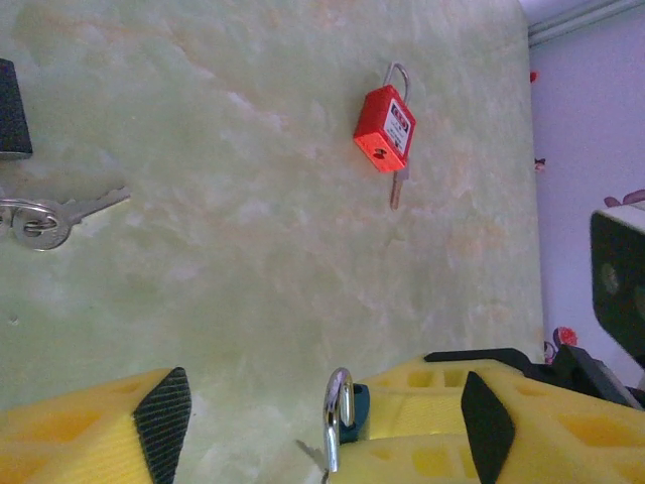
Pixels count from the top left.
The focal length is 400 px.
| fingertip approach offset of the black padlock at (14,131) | 4.6 centimetres |
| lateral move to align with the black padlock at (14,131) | left by 9.3 centimetres |
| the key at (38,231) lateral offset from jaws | left by 9.4 centimetres |
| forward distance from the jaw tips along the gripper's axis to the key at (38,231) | 4.2 centimetres |
